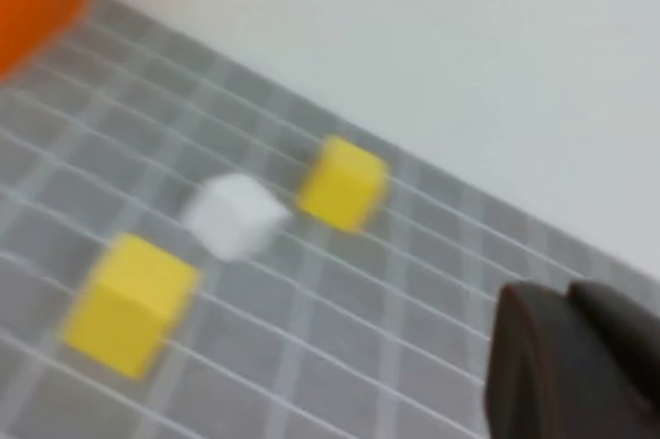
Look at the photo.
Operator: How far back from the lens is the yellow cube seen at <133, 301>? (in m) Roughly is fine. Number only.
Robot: 0.34
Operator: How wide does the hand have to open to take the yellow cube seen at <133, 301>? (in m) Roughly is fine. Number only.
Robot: 0.04
